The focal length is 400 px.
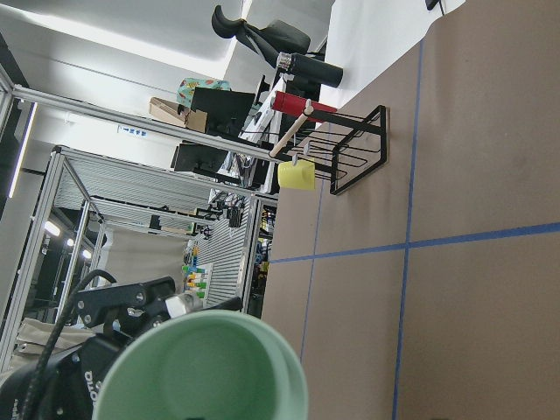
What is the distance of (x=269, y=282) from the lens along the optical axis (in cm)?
139.0

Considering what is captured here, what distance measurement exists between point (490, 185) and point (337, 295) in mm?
450

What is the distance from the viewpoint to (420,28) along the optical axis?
0.97 meters

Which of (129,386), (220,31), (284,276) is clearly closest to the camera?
(129,386)

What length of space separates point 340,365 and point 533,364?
0.44 metres

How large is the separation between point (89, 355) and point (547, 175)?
48.7 cm

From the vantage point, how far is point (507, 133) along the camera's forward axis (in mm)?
525

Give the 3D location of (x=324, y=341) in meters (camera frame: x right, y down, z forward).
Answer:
(0.099, 0.301, 0.912)

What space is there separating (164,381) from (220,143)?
1248 mm

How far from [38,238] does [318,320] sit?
4.609 ft

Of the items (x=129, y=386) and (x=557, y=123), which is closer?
(x=129, y=386)

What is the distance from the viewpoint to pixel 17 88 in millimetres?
1252

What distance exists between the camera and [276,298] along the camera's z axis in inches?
50.91

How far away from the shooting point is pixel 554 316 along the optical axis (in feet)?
1.37

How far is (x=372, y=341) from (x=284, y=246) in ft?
2.00

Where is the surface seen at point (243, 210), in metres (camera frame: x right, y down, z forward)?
(-0.196, 0.010, 2.167)

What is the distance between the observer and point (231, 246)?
2.27 m

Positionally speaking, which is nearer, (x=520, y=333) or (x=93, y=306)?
(x=93, y=306)

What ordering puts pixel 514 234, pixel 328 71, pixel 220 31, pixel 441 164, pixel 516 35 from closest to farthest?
pixel 514 234 → pixel 516 35 → pixel 441 164 → pixel 328 71 → pixel 220 31

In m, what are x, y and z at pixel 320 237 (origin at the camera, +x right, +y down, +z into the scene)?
(0.104, 0.075, 1.042)

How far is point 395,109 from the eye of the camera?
806mm

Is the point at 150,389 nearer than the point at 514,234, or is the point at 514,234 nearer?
the point at 150,389

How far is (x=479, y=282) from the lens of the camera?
0.52m
